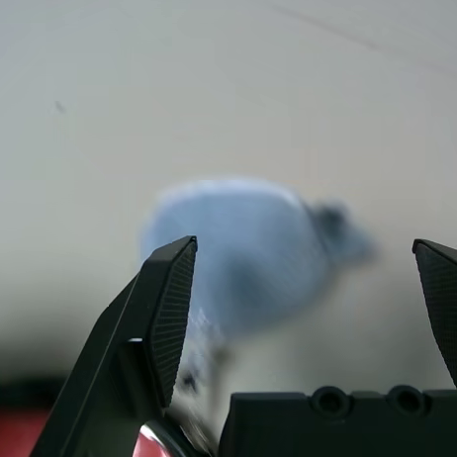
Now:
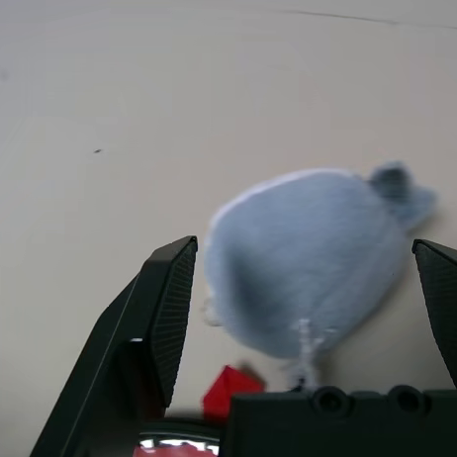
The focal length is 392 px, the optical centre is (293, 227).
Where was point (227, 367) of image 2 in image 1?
hidden
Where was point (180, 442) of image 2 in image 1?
hidden
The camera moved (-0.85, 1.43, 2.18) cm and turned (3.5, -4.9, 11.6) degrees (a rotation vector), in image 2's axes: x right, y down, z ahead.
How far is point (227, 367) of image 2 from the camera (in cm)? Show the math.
Match in image 1: hidden, so can't triangulate
Estimated depth ≈ 18.5 cm
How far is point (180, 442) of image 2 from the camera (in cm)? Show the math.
Match in image 1: hidden, so can't triangulate
Estimated depth ≈ 15.5 cm
